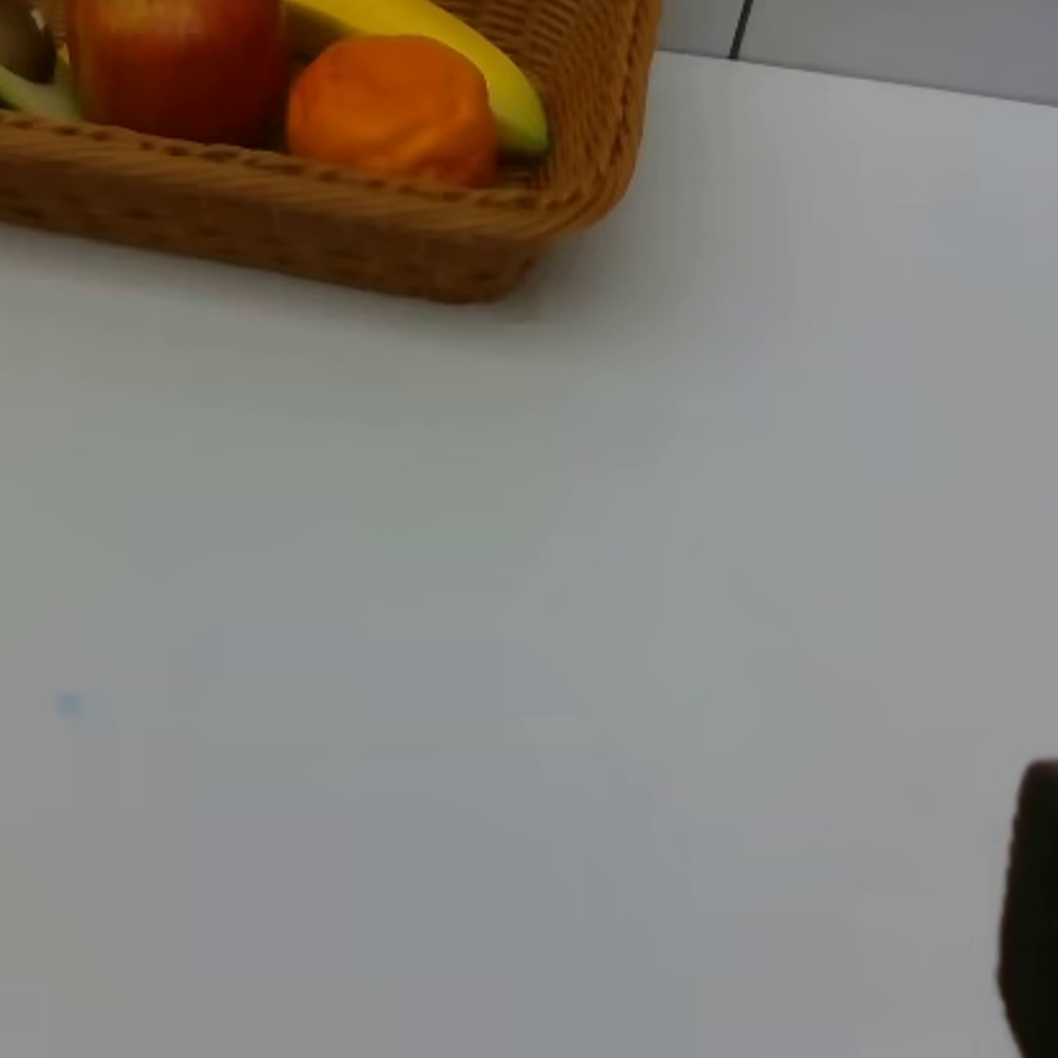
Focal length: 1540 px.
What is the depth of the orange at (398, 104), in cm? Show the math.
Actual size ≈ 7.1 cm
Edges: (292, 87), (491, 119)
Size in the image = √((491 − 292)² + (119 − 87)²) = 202 px
Distance from the camera = focal length × actual size ÷ size in the image = 1540 × 7.1 ÷ 202 = 54.1 cm
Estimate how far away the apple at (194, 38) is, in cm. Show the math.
Actual size ≈ 7.6 cm
Edges: (70, 38), (285, 38)
Size in the image = 285 − 70 = 215 px
Distance from the camera = focal length × actual size ÷ size in the image = 1540 × 7.6 ÷ 215 = 54.4 cm
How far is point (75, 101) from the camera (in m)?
0.561
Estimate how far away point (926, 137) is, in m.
0.649
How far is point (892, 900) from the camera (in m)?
0.411
